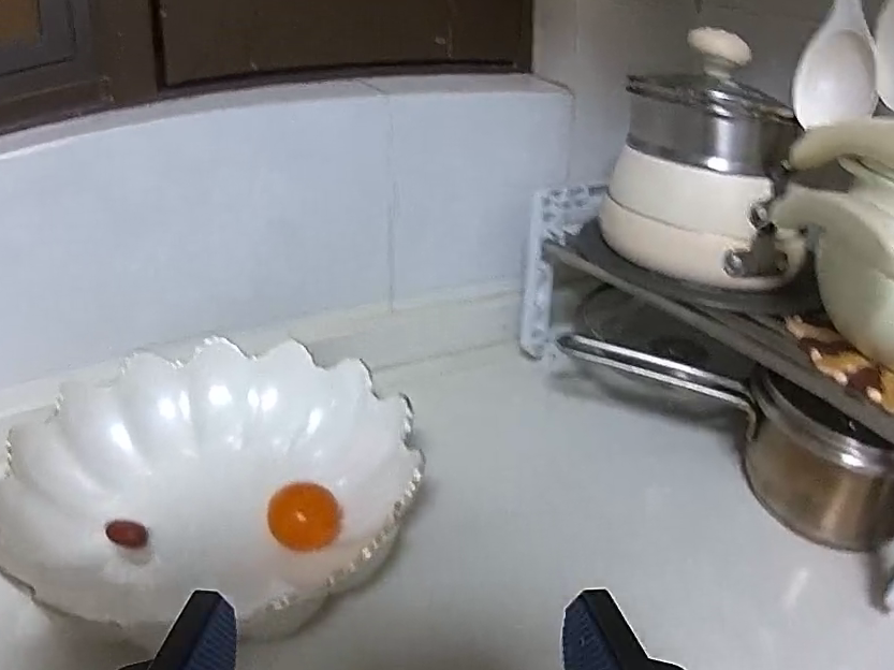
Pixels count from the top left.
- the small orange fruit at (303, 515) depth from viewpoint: 0.393 metres
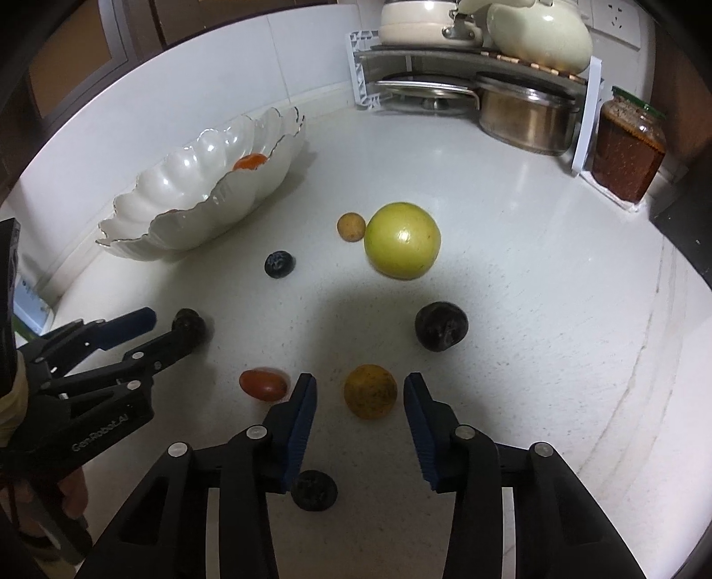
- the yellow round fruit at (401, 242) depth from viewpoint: 0.151 metres
